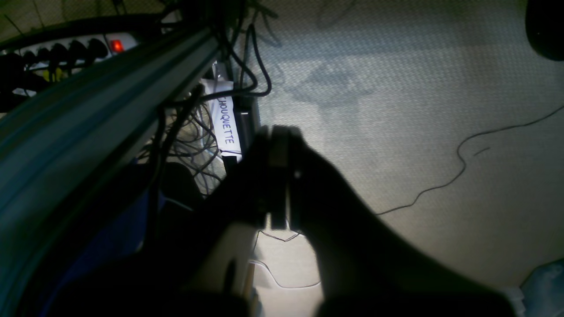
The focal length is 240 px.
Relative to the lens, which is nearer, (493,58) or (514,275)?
(493,58)

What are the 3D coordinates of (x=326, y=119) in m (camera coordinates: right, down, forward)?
(0.110, -0.098, 0.591)

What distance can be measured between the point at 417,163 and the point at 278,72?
1.466ft

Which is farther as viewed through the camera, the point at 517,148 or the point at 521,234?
the point at 521,234

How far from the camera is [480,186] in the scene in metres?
0.691

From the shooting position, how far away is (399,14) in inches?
18.34

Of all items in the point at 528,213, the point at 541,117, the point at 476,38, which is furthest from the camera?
the point at 528,213

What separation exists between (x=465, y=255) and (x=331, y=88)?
0.809 meters

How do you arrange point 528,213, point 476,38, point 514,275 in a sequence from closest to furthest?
point 476,38, point 528,213, point 514,275

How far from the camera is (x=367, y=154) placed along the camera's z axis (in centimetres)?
64.3

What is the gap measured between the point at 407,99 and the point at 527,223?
647mm

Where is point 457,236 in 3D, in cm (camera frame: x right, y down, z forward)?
(59.3, 26.0, 80.6)

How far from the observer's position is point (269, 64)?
0.523 metres

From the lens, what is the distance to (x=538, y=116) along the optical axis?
0.573 metres

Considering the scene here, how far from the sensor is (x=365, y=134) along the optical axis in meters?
0.611

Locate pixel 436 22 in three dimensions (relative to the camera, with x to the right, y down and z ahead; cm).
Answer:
(30.6, -27.0, 47.1)

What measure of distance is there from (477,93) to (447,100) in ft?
0.217

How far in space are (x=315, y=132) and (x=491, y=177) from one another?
0.523 meters

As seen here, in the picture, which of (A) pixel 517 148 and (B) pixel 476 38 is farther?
(A) pixel 517 148

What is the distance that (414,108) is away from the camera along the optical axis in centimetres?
57.1

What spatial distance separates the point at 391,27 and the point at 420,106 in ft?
0.647

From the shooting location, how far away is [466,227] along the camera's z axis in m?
0.785

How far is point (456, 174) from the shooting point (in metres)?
0.675
